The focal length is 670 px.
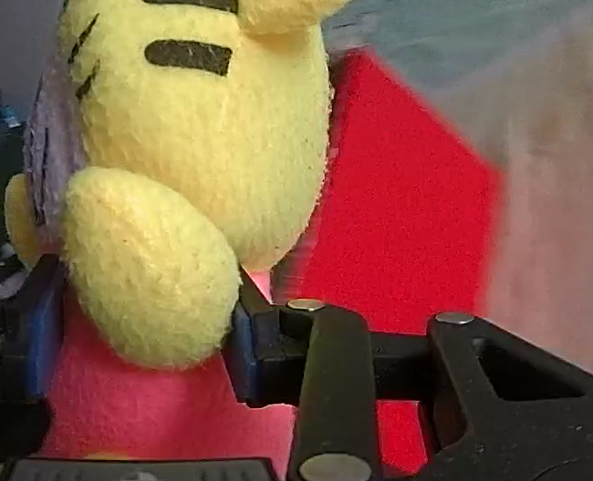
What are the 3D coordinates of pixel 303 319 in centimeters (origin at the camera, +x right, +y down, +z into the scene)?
(0.1, 1.2, 10.4)

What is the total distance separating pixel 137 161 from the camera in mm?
112

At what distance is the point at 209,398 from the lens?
120 mm

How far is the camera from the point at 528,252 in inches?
13.81

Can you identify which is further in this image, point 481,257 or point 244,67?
point 481,257

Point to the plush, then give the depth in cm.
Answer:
(197, 99), 11.2 cm

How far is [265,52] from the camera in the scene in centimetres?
11.8

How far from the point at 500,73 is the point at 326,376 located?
40.8 centimetres

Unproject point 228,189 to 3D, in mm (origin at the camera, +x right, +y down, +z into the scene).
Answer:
(-12, -9, 115)

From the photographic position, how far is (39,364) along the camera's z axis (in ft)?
0.307

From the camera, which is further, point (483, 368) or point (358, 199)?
point (358, 199)

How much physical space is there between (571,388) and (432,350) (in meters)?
0.020

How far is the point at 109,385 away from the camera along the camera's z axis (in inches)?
4.60

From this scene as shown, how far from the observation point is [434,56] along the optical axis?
0.522 m

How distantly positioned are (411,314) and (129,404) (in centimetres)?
21.2

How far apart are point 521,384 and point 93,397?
7.3cm

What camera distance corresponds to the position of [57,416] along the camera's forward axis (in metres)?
0.117

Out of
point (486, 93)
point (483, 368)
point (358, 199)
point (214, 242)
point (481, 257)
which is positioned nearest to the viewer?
point (483, 368)
